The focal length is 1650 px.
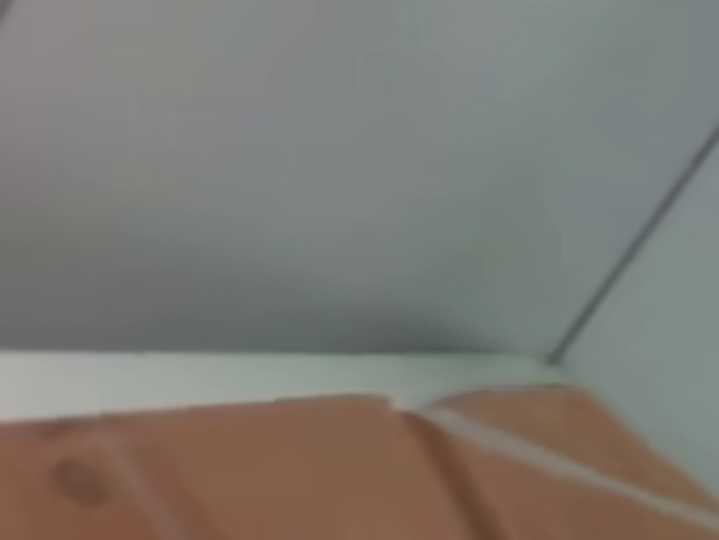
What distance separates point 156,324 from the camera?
783 millimetres

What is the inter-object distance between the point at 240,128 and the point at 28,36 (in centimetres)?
11.2

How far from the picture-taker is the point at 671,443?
89.4cm

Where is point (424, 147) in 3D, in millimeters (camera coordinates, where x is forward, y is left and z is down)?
(795, -31, -59)

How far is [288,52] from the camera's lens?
721mm

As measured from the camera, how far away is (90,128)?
697 millimetres

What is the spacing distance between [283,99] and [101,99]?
0.09m

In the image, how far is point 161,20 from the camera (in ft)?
2.23

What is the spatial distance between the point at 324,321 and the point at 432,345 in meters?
0.08

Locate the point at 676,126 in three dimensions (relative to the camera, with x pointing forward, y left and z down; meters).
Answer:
(0.869, -0.168, -0.077)

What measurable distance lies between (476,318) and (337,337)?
0.09 meters

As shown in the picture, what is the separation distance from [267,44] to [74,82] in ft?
0.28

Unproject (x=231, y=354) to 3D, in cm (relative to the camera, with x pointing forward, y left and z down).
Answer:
(81.9, 6.3, 4.2)

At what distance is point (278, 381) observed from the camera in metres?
0.75

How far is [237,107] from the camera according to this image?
2.380ft

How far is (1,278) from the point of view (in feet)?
2.37

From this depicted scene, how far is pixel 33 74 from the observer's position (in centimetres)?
66.9
